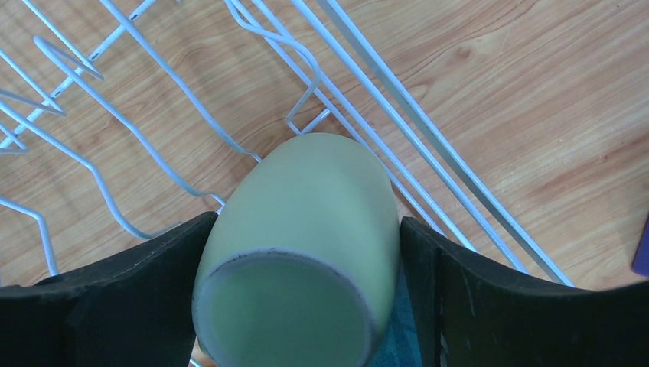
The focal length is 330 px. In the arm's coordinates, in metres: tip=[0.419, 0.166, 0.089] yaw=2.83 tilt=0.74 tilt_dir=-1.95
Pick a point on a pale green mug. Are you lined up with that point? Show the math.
Pale green mug: at (296, 277)
Where the gripper would land if lowered straight down: (308, 221)
Error right in the picture ≈ -0.003 m
Error up in the picture ≈ 0.000 m
Picture right, in the arm's axes = (cos(yaw), sin(yaw)) = (cos(2.83), sin(2.83)) = (-0.952, 0.307)
Picture up, in the arm's axes = (-sin(yaw), cos(yaw)) = (-0.307, -0.952)
Move = error right × picture right + error up × picture up = -0.003 × (-0.952, 0.307) + 0.000 × (-0.307, -0.952) = (0.003, -0.001) m
Goal = tip + move = (0.419, 0.166) + (0.003, -0.001) = (0.422, 0.165) m
Distance to move = √(0.003² + (-0.001)²) = 0.003 m
Lined up (within 0.02 m)? 0.003 < 0.02, so yes
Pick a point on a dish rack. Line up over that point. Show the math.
Dish rack: at (339, 108)
Where the gripper would land if lowered straight down: (308, 221)
Error right in the picture ≈ 0.022 m
Error up in the picture ≈ 0.055 m
Picture right, in the arm's axes = (cos(yaw), sin(yaw)) = (cos(2.83), sin(2.83)) = (-0.952, 0.307)
Picture up, in the arm's axes = (-sin(yaw), cos(yaw)) = (-0.307, -0.952)
Move = error right × picture right + error up × picture up = 0.022 × (-0.952, 0.307) + 0.055 × (-0.307, -0.952) = (-0.038, -0.046) m
Goal = tip + move = (0.419, 0.166) + (-0.038, -0.046) = (0.381, 0.120) m
Distance to move = √((-0.038)² + (-0.046)²) = 0.060 m
Lined up before the move (within 0.02 m)? 0.060 ≥ 0.02, so no
